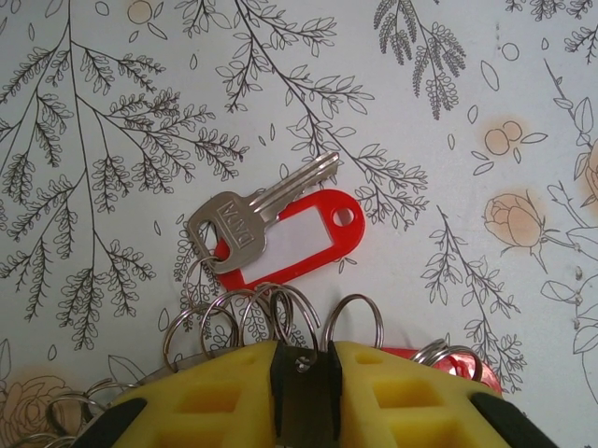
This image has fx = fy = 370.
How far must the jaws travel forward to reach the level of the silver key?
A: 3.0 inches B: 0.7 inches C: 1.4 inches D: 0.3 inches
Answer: C: 1.4 inches
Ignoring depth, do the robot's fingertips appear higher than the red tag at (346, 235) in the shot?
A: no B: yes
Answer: A: no
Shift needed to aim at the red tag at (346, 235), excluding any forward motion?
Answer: Right by 0.5 inches; up by 0.8 inches
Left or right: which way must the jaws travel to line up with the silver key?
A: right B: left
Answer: B: left
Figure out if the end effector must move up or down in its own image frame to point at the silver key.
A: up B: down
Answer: A: up
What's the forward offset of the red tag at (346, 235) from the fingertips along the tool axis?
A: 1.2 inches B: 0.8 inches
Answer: A: 1.2 inches
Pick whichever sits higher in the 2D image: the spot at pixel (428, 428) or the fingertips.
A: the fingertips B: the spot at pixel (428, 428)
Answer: A: the fingertips
